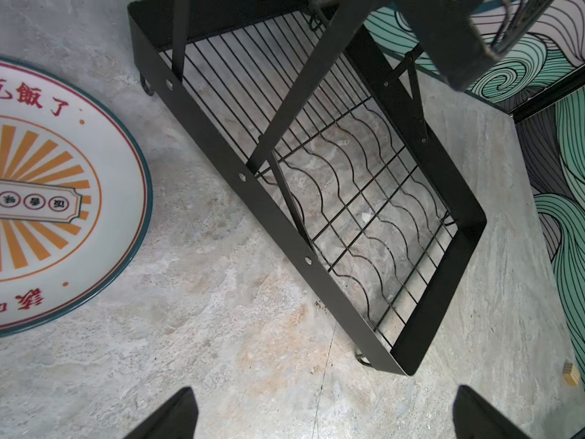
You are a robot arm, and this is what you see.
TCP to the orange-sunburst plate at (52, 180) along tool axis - 16.0 centimetres
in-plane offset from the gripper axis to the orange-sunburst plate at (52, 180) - left by 22.3 centimetres and up by 3.3 centimetres
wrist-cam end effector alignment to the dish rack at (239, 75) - left by 10.0 centimetres and up by 11.4 centimetres
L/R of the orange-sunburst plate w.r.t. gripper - left
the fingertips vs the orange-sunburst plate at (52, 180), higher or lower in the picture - lower
